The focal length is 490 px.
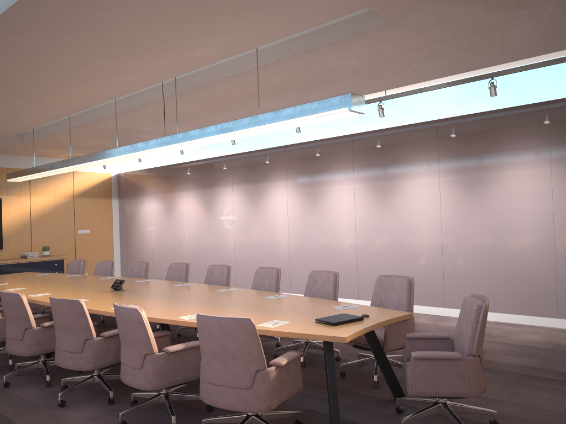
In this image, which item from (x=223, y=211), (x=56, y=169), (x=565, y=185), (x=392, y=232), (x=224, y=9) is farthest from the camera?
(x=223, y=211)

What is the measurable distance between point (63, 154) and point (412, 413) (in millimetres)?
8832

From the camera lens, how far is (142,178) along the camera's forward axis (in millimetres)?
12933

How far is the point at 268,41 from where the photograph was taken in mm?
4162

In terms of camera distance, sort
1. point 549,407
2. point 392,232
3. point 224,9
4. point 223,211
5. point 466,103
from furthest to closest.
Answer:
1. point 223,211
2. point 392,232
3. point 466,103
4. point 549,407
5. point 224,9

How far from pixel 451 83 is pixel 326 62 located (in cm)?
215

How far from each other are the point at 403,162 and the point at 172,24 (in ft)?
16.8

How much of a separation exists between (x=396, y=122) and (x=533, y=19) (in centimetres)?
451

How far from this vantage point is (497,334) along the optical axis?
628 centimetres

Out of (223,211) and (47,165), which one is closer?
(47,165)

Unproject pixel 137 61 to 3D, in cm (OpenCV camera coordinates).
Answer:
(-135, -140, 456)

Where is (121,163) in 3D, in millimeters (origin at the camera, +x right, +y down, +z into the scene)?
(-4552, -1366, 13848)

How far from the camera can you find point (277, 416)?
359 cm

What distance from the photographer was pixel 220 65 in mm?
5223

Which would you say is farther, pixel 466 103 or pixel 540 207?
pixel 466 103

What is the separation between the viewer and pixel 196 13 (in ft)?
11.7

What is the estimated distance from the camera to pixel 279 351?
5865 mm

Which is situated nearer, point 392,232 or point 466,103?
point 466,103

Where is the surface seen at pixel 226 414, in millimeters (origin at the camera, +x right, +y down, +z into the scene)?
(-458, 1654, 4002)

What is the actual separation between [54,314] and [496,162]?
235 inches

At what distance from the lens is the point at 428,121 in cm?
768

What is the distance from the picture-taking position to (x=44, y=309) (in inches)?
372

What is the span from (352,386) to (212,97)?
3673 mm
